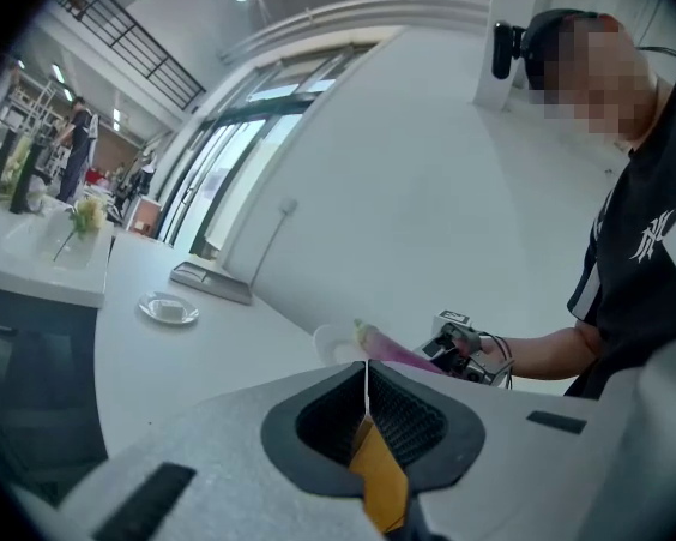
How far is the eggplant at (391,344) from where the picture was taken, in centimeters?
22.0 centimeters.
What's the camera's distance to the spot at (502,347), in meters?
0.221 meters.
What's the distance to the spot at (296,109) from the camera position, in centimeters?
188.7 centimeters.
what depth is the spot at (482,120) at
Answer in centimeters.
74.9 centimeters.
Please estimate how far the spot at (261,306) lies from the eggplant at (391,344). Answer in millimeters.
685 millimeters.
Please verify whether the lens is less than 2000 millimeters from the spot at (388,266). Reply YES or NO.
YES.
